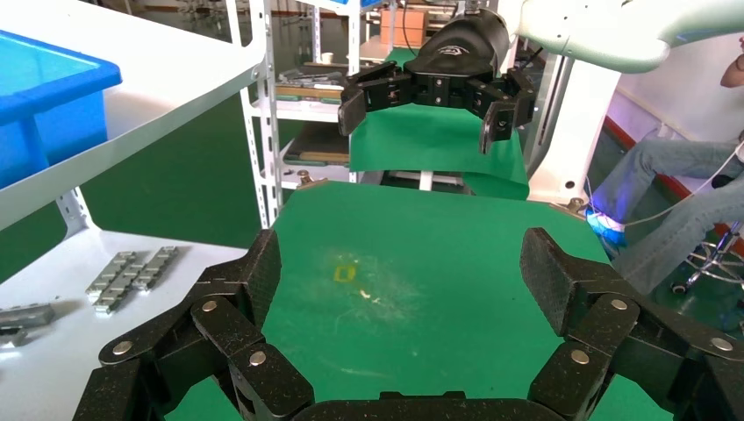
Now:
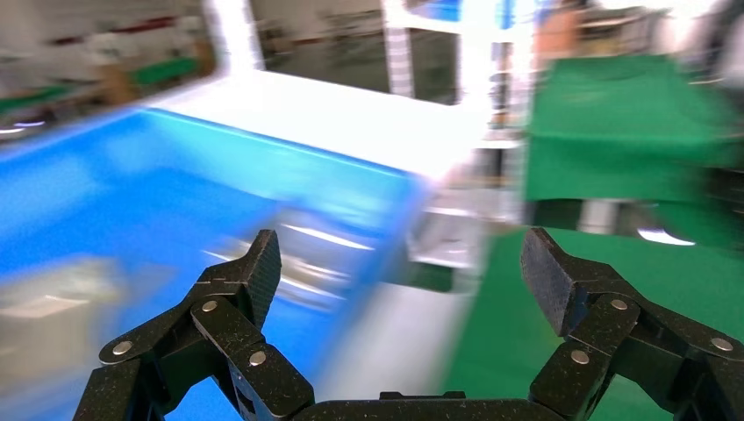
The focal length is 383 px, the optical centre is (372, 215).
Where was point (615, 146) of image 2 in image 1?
[434, 123]
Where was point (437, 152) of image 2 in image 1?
[201, 78]
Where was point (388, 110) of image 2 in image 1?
[158, 37]
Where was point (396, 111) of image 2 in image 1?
[167, 39]
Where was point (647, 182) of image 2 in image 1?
[461, 157]
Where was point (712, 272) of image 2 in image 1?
[477, 215]
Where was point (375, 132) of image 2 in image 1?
[137, 55]
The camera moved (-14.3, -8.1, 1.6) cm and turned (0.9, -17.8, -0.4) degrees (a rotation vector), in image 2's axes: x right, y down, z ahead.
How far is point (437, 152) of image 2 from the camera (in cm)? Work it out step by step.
Match in image 1: (201, 78)
Lens distortion: small
Without the rotation = (201, 78) rotated by (-0.9, 17.8, 0.4) degrees = (331, 95)
Parallax in x = 331 - 437 = -106 px
Pixels from centre = 331 - 372 = -41 px
Depth = (focal length * move right - pixels from centre * move ahead) / parallax = (383 * (-14.3) - (-41) * 1.6) / (-106) = (-5476.9 - (-65.6)) / (-106) = -5411.3 / (-106) = 51.1 cm
